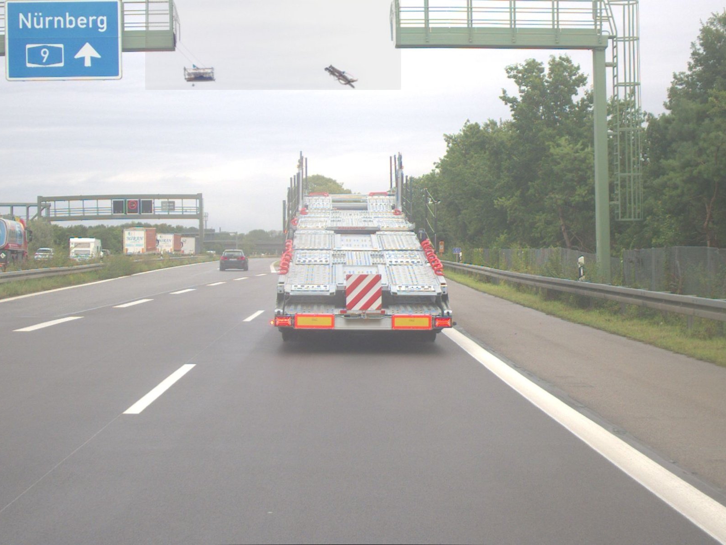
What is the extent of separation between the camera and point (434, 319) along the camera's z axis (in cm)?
2124

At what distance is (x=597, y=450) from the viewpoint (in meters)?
11.6

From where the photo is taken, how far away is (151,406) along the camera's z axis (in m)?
14.6

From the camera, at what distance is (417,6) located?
4457 cm

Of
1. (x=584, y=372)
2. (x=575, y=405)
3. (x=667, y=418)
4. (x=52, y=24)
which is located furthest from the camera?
(x=52, y=24)

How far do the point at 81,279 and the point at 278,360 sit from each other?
42.1 meters

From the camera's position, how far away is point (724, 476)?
10444 mm

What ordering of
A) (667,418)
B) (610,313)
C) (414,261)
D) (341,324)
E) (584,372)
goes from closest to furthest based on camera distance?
(667,418) → (584,372) → (341,324) → (414,261) → (610,313)

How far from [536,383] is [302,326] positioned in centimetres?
476

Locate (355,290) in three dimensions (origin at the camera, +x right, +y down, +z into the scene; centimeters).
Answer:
(-10, 25, 2123)

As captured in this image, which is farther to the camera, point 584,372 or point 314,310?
point 314,310

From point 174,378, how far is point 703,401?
581 centimetres

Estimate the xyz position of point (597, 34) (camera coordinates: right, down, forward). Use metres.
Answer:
(6.76, -6.79, 44.84)

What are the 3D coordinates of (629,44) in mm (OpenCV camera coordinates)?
(7700, -6524, 44981)

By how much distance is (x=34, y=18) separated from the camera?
143 ft

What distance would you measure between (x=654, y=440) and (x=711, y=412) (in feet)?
7.48

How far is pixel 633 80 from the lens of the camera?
4487 centimetres

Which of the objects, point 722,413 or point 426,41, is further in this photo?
point 426,41

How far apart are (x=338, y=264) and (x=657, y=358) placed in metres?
5.53

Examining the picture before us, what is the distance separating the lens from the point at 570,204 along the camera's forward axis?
245 ft

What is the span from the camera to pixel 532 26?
44.7 m

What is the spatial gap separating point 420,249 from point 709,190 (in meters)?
15.3

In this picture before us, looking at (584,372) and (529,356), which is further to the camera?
(529,356)
